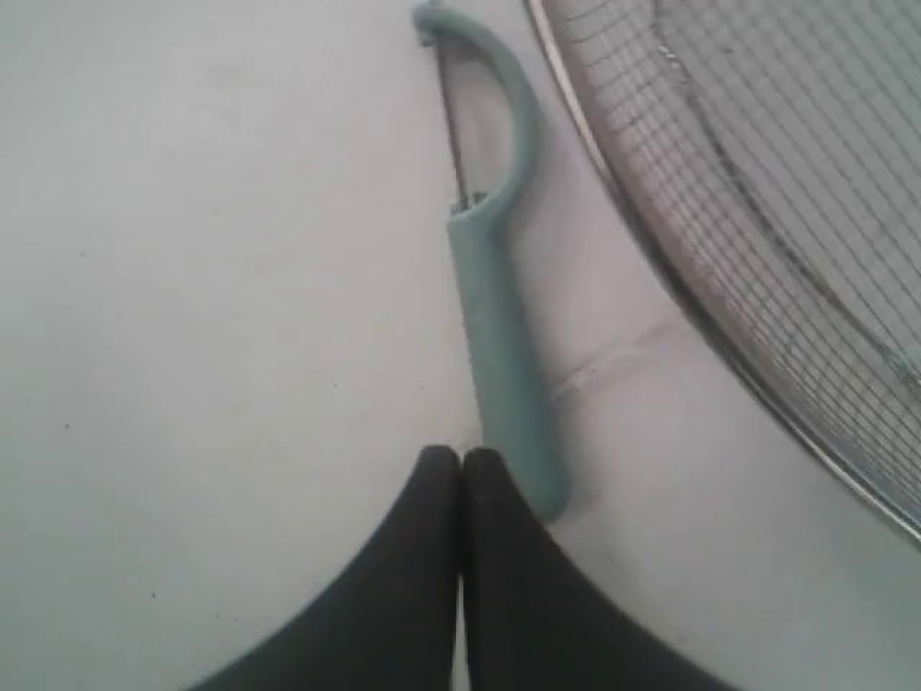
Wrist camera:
State the gripper-frame displacement from the fingertips to the basket @ [749, 173]. No need to be exact. -> right 9 cm, up 4 cm and forward 12 cm
How far forward must the end effector still travel before its fingertips draw even with the peeler @ [497, 288]? No need to be exact. -> ~10 cm
Does the peeler @ [497, 288] sit on the left-hand side of the gripper in this picture? Answer yes or no. -> no
